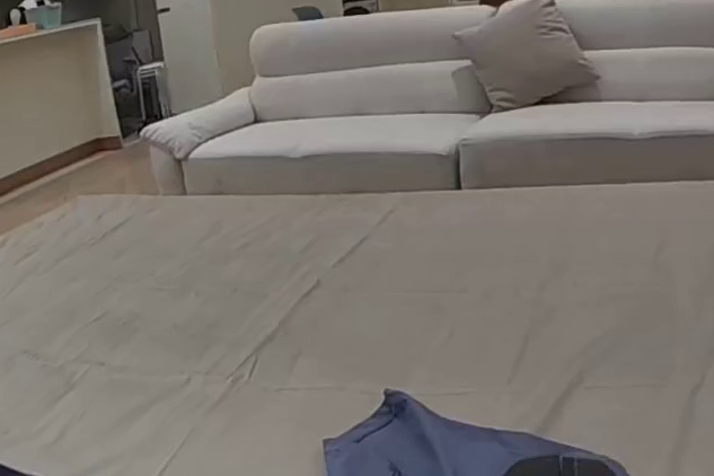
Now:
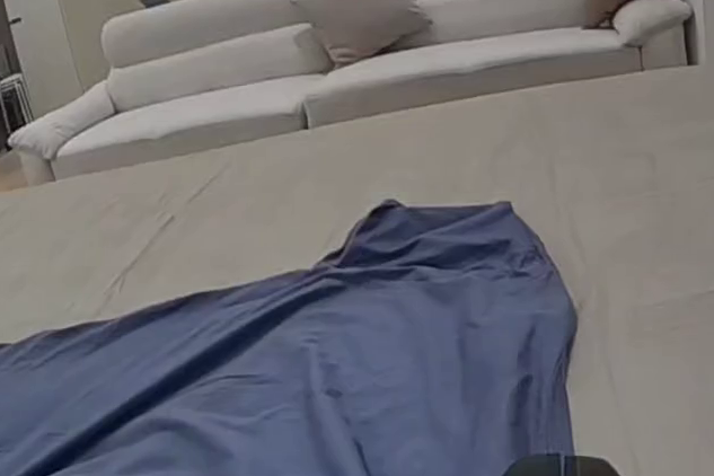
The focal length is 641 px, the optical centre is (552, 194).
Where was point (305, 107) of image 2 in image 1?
[459, 151]
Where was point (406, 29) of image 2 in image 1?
[571, 81]
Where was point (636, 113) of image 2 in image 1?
out of view
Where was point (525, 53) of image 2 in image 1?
[698, 126]
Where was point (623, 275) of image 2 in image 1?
out of view
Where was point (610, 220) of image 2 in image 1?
out of view
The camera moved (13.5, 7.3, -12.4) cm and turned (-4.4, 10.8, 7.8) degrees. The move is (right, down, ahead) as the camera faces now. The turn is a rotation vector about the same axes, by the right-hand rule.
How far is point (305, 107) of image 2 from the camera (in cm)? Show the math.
Match in image 1: (459, 151)
Lens distortion: too large to triangulate
Depth by eye ≈ 210.7 cm
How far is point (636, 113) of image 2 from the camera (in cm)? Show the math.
Match in image 1: out of view, so can't triangulate
Depth by eye ≈ 101.7 cm
